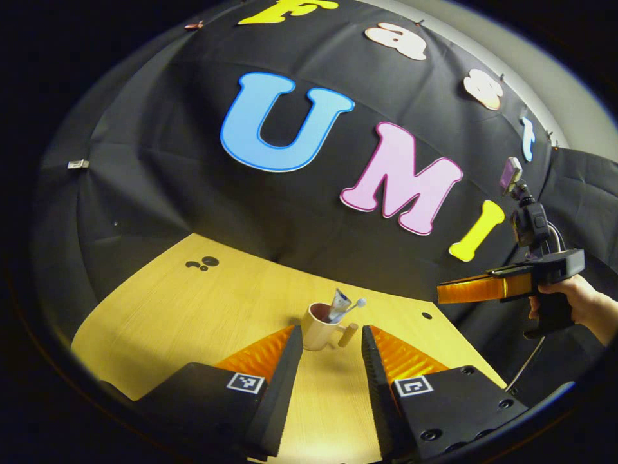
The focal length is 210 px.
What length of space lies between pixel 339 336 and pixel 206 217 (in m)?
0.57

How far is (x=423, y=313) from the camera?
0.70m

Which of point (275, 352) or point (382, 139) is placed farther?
point (382, 139)

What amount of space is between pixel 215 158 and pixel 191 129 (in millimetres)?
148

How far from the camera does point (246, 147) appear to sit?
19.95 inches

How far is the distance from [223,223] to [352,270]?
1.585 feet

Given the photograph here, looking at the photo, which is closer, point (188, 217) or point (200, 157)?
point (200, 157)

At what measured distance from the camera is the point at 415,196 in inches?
22.81

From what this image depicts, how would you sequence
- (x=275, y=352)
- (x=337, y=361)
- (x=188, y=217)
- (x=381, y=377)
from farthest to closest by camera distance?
(x=188, y=217) > (x=337, y=361) > (x=275, y=352) > (x=381, y=377)

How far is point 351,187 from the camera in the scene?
1.869ft

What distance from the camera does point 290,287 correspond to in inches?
24.49

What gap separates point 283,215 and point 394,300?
57.5 cm

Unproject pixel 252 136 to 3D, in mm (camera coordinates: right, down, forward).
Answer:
(-162, -292, 497)

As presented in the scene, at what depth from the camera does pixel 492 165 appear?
0.51m

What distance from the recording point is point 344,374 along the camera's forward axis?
13.46 inches

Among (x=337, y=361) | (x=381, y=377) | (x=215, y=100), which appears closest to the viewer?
(x=381, y=377)

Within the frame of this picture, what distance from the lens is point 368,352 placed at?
102 mm

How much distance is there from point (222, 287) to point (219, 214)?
26.2cm

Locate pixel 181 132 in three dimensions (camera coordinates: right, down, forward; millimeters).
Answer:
(-402, -341, 473)

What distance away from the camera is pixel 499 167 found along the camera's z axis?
510 millimetres

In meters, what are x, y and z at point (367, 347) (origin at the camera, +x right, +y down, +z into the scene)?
(0.035, 0.084, 0.108)

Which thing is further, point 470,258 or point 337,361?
point 470,258

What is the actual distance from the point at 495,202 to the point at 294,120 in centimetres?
81.0
